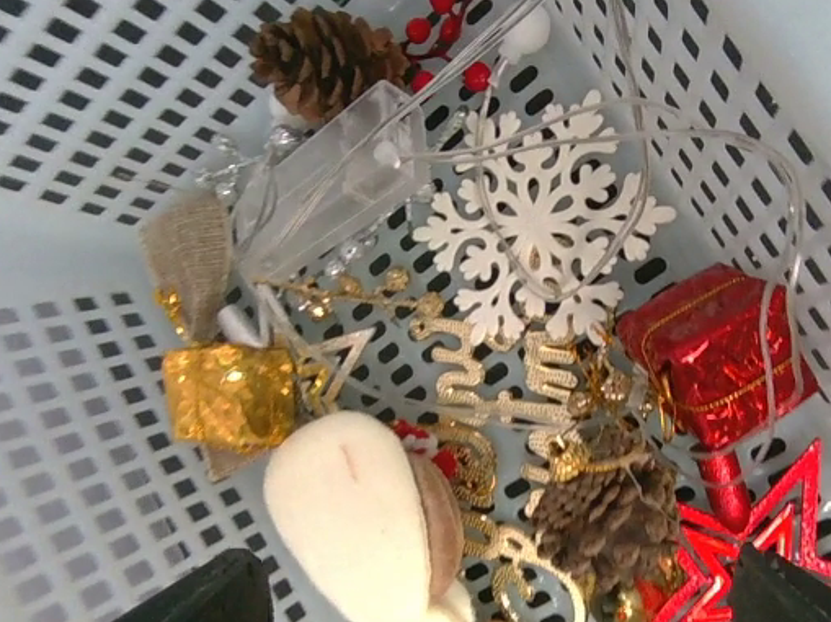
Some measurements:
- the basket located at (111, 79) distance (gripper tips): 0.21m
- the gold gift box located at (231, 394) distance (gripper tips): 0.15m
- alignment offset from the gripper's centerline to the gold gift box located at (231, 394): 0.09m left; 0.03m down
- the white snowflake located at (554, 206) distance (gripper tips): 0.14m
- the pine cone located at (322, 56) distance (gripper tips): 0.17m
